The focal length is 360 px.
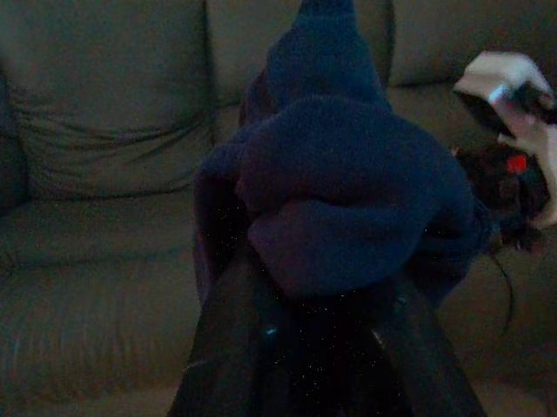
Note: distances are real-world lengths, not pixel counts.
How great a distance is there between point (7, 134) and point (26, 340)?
572mm

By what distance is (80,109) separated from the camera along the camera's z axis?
33.29 inches

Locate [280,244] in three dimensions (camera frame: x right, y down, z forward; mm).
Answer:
(0, 6, 63)

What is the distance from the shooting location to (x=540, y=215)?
0.22m

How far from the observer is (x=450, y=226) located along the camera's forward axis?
7.5 centimetres

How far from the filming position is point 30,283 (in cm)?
60.8

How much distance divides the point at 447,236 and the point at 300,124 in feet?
0.14

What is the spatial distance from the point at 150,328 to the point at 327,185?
1.878 feet

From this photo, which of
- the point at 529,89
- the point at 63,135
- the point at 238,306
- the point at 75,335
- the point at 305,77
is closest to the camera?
the point at 238,306

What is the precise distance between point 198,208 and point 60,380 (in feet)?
1.99

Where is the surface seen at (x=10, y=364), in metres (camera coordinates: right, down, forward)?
(-0.403, 0.232, 0.522)

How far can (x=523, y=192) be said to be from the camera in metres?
0.22

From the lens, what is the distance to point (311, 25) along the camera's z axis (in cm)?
8.9

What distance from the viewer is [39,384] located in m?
0.53

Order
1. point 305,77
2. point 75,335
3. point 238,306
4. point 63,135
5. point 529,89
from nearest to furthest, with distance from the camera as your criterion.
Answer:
point 238,306 → point 305,77 → point 529,89 → point 75,335 → point 63,135

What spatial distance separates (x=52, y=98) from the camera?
831mm

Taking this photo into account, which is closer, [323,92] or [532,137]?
[323,92]

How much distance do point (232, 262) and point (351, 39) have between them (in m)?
0.06

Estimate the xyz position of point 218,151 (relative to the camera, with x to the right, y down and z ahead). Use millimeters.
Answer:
(-16, -14, 87)

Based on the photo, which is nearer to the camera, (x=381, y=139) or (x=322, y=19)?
(x=381, y=139)

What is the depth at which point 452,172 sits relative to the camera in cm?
6.7

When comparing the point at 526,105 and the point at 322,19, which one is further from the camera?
the point at 526,105
